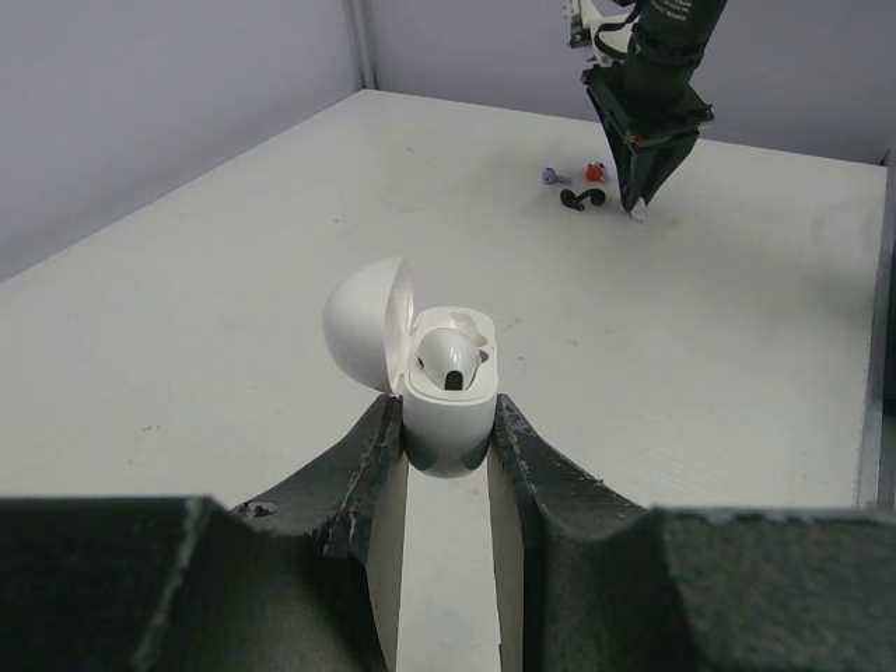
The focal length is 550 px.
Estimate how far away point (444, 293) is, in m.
0.46
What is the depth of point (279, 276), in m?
0.50
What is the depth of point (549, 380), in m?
0.38
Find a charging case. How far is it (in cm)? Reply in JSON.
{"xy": [374, 332], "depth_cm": 11.4}
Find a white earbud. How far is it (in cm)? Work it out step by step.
Pixel: (445, 353)
Endpoints: (429, 379), (469, 339)
Apparent span = √((469 - 429)² + (379 - 339)²) = 57 px
Physical span ≈ 1.3 cm
Depth = focal length × physical span / apparent span = 550 × 1.3 / 57 = 12.5 cm
